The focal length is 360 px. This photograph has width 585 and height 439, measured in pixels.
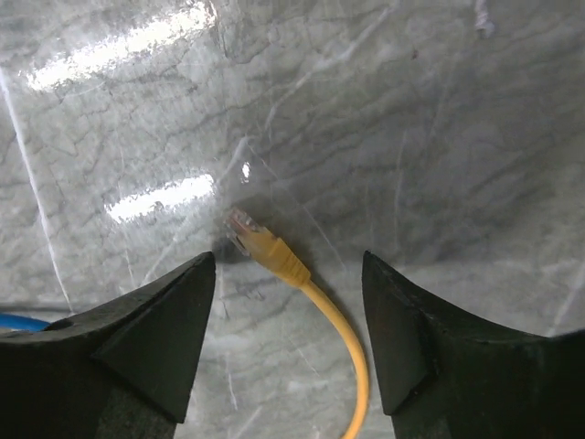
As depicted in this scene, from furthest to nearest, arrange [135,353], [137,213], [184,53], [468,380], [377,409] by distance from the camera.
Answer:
[377,409]
[137,213]
[184,53]
[135,353]
[468,380]

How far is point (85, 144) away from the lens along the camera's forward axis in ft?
0.432

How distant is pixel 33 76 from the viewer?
12.1 cm

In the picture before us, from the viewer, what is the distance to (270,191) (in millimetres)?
138

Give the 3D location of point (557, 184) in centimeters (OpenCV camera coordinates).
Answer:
(9.5, -1.2, 13.2)

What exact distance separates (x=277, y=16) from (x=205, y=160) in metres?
0.054

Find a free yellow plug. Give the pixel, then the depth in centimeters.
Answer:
(260, 240), 14.0 centimeters

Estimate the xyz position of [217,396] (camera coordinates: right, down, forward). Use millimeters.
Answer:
(-46, 100, 200)

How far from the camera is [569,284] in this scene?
0.503ft

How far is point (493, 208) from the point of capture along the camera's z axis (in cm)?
13.7

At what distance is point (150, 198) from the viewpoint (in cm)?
14.1

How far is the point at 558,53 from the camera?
0.364ft

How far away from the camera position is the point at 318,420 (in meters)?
0.207

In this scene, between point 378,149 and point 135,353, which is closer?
point 135,353

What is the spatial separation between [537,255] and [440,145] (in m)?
0.067

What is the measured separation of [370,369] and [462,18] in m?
0.158

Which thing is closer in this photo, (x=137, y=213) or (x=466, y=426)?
(x=466, y=426)

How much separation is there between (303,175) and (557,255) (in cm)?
11.0
